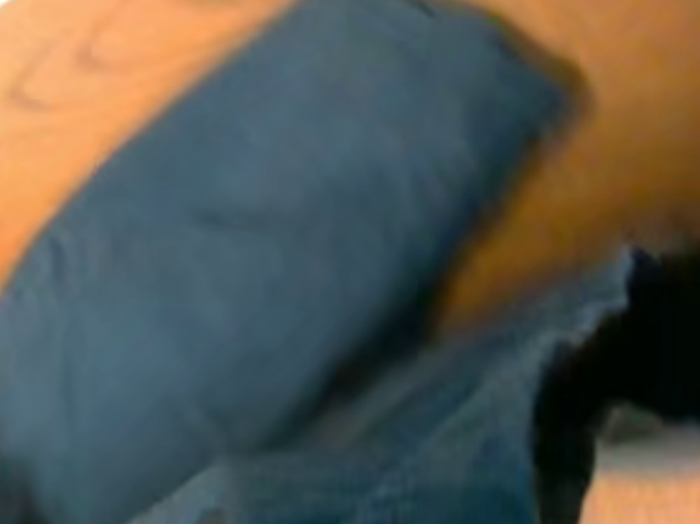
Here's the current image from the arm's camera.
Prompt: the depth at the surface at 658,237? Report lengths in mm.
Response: 335 millimetres.

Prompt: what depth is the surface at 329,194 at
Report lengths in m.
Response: 0.415 metres.

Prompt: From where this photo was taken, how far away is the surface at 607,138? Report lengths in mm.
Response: 354 millimetres.

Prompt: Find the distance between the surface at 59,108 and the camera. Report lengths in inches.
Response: 22.9 inches.

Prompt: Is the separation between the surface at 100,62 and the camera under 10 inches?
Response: No.

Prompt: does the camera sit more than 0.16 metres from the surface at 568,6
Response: Yes.

